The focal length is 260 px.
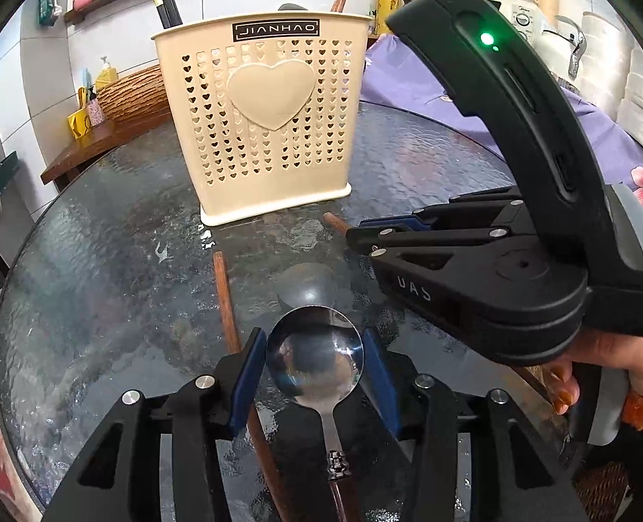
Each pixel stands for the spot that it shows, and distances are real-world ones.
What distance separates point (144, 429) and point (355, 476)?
92 mm

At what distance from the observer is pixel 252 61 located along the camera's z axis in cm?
12.0

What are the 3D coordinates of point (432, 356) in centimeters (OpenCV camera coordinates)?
(6.4, 5.4, 13.3)

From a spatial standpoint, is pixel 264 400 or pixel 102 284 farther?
pixel 102 284

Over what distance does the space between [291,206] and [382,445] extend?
0.184 m

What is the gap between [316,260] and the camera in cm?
17.9

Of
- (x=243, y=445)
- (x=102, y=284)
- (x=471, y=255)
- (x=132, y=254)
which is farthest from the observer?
(x=132, y=254)

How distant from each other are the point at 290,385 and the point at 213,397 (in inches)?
1.93

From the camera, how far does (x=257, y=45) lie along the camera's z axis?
0.373 ft

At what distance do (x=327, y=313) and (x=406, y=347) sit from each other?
0.053 m

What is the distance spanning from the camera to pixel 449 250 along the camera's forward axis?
7.6 cm

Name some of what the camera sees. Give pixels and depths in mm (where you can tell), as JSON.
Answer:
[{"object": "woven basket", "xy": [133, 92], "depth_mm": 447}, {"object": "round glass table", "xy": [103, 242]}, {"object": "beige perforated utensil holder", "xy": [270, 119], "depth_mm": 154}]

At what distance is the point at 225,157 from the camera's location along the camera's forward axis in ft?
0.542

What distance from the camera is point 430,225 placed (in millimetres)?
135

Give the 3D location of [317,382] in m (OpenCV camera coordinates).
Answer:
(-0.002, 0.056, 0.112)

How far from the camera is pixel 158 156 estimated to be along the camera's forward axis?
0.319 metres

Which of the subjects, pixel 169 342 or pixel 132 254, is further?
pixel 132 254

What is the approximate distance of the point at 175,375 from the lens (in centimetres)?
11.9
